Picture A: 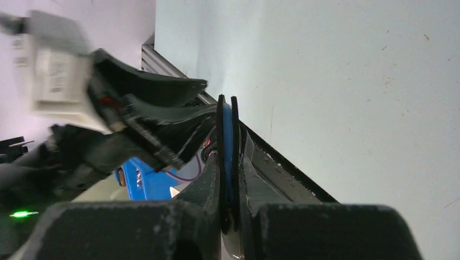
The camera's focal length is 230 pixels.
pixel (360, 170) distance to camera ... 32.4 cm
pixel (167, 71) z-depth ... 63.1 cm
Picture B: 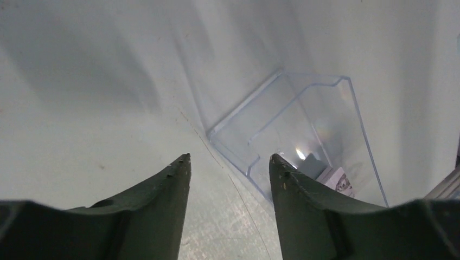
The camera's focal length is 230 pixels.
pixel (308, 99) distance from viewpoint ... 22.5 cm
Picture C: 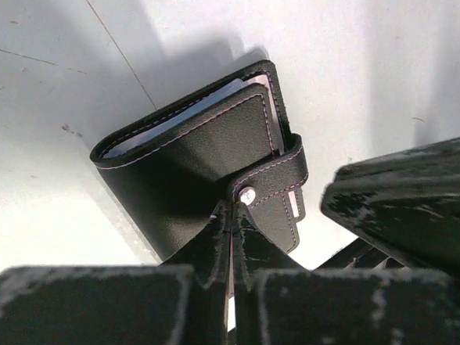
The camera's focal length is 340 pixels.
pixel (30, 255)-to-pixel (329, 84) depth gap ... 2.7 cm
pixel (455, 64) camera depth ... 20.3 cm
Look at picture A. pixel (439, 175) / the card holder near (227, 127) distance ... 27.4 cm
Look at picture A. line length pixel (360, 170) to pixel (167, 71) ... 51.6 cm
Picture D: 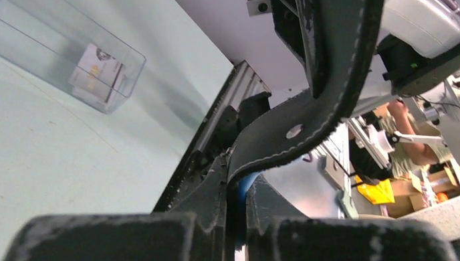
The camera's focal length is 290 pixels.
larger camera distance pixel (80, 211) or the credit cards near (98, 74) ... the credit cards near (98, 74)
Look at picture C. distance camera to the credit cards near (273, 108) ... 14.4 cm
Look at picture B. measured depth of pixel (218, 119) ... 18.6 cm
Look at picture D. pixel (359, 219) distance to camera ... 3.3 cm
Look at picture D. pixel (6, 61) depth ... 38.1 cm
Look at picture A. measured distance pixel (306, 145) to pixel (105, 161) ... 28.9 cm
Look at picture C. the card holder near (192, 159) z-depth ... 13.4 cm
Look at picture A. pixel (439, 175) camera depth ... 26.0 cm
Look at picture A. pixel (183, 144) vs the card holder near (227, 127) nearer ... the card holder near (227, 127)
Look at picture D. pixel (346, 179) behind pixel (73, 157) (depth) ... 62.7 cm
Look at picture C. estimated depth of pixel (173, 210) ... 14.1 cm
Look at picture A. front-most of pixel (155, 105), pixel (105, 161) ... pixel (105, 161)
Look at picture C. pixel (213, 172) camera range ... 14.2 cm
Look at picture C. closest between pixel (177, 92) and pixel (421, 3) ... pixel (177, 92)
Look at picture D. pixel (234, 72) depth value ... 78.3 cm
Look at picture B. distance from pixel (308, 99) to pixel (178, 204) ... 16.4 cm
